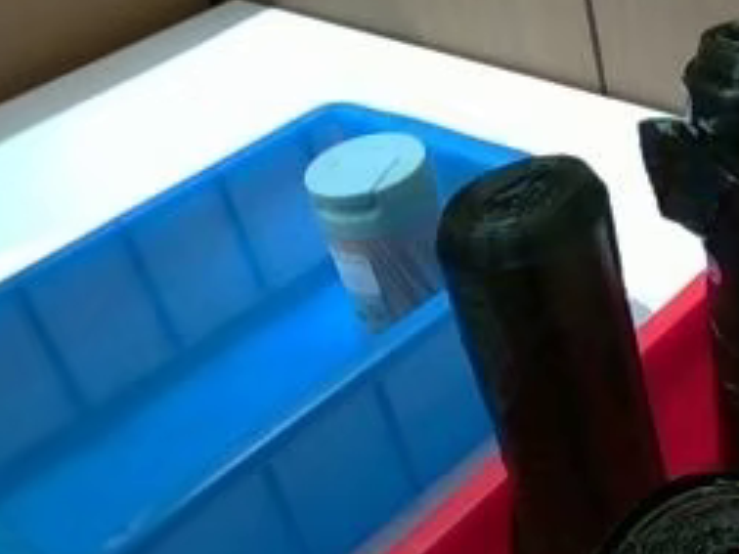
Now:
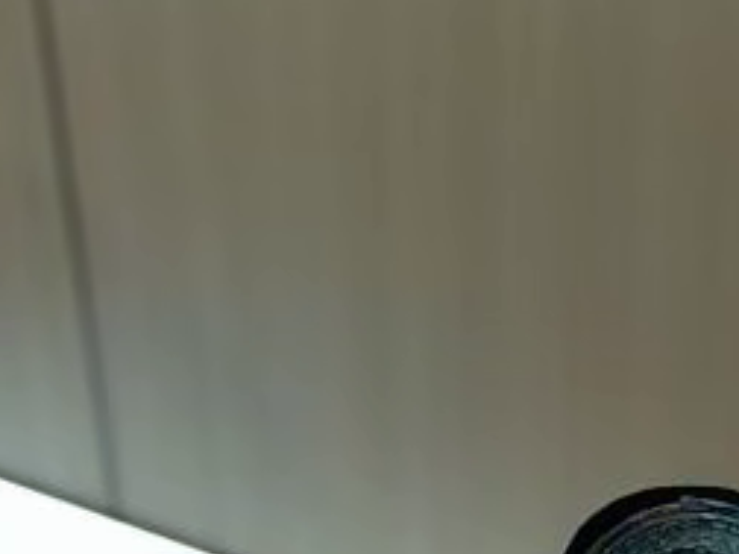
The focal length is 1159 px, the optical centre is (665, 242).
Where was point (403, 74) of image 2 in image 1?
out of view
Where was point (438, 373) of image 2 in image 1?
out of view
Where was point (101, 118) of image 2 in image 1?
out of view
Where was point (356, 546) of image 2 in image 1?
out of view
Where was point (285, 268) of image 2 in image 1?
out of view
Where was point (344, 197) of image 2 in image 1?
out of view
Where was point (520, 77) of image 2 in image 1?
out of view
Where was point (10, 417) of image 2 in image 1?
out of view
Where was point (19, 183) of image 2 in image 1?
out of view
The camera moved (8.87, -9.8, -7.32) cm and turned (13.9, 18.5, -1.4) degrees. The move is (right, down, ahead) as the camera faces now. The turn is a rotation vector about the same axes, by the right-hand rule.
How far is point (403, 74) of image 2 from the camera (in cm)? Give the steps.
Same point in image 1: out of view, so can't triangulate
Depth by eye ≈ 52.2 cm
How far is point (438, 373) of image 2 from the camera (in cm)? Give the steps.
Same point in image 1: out of view, so can't triangulate
Depth by eye ≈ 56.9 cm
